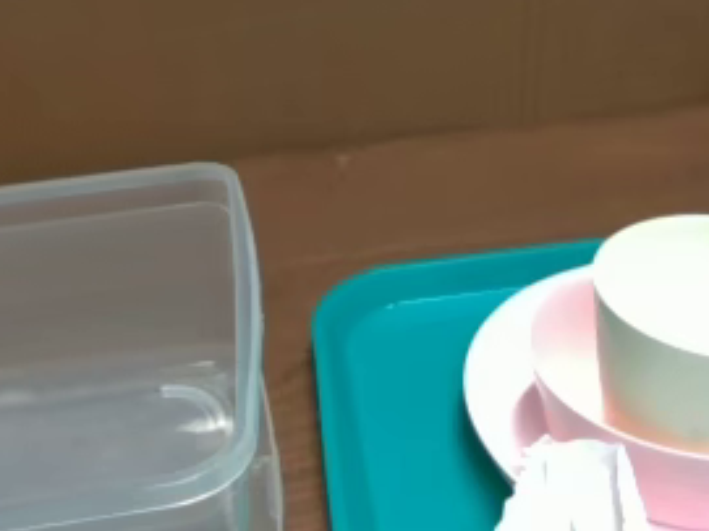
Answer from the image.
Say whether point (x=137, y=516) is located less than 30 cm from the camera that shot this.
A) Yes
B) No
A
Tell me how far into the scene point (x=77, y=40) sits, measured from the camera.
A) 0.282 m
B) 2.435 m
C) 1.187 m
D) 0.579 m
D
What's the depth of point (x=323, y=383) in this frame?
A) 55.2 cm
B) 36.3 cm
B
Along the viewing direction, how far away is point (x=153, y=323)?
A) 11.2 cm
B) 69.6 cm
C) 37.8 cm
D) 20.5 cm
C
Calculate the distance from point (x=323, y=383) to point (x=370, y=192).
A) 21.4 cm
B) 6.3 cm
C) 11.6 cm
A
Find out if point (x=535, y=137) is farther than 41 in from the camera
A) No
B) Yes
A
